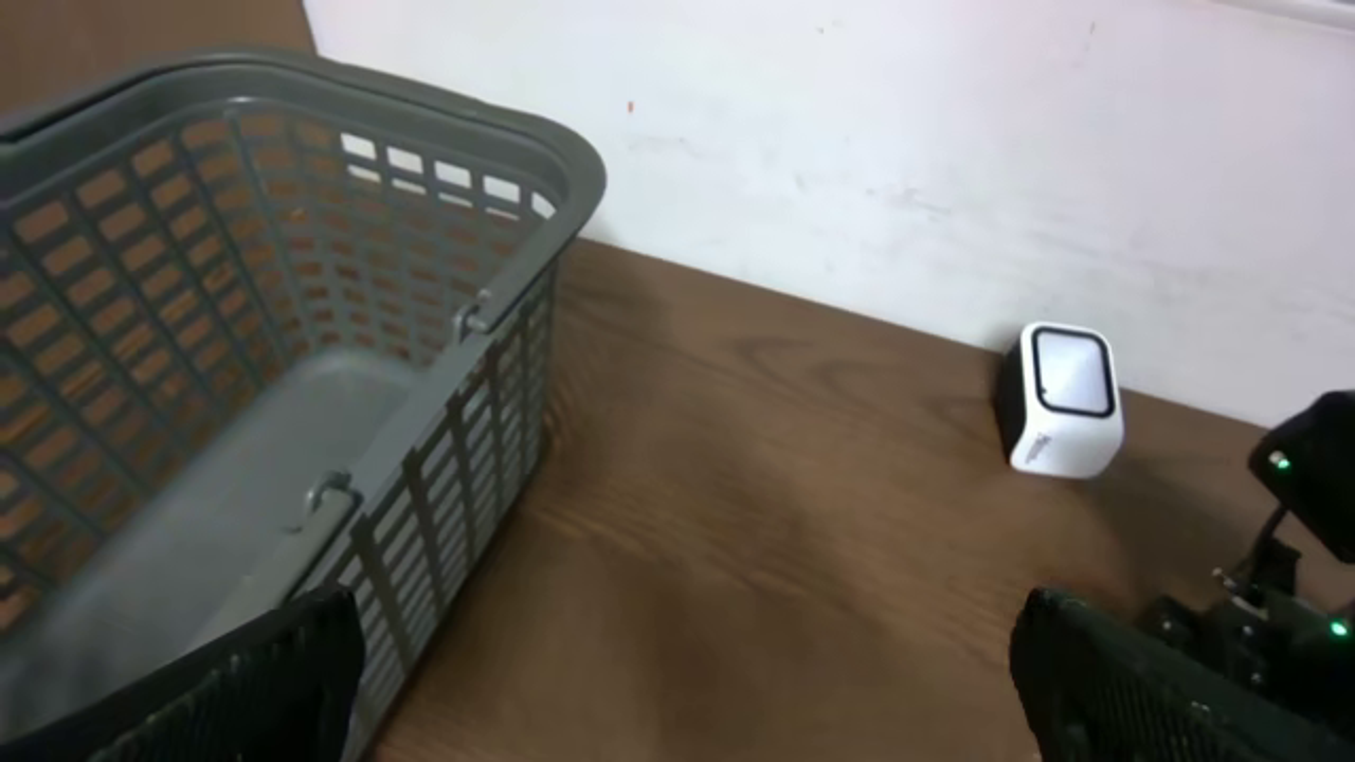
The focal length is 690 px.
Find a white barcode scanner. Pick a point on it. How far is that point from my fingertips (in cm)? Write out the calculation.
Where the fingertips would meet: at (676, 625), depth: about 9.5 cm
White barcode scanner: at (1055, 394), depth: about 60.2 cm
Ahead = object depth - fingertip depth = 60.2 - 9.5 = 50.7 cm
Right of the fingertips: about 32.8 cm
Down from the fingertips: about -2.3 cm
Straight-line distance = sqrt(ahead^2 + right^2 + down^2) = sqrt(50.7^2 + 32.8^2 + (-2.3)^2) = 60.4 cm
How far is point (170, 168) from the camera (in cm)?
42.4
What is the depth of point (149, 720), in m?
0.061
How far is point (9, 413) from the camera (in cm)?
37.8
